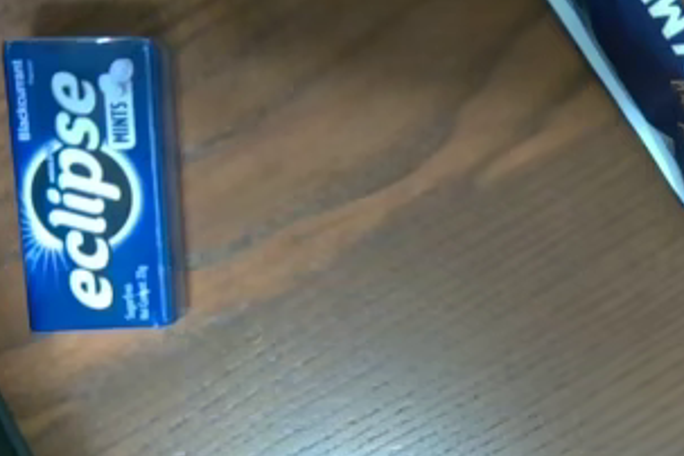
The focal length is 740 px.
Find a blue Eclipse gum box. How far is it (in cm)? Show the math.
Pixel: (100, 204)
Opposite edges: (85, 39), (107, 325)
Size in pixels = sqrt((107 - 85)**2 + (325 - 39)**2) = 287 px
Actual size ~ 7.5 cm
Distance from the camera = focal length * actual size / size in pixels = 740 * 7.5 / 287 = 19.3 cm
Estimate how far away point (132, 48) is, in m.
0.19
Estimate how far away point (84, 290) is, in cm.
19.8
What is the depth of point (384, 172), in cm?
22.1
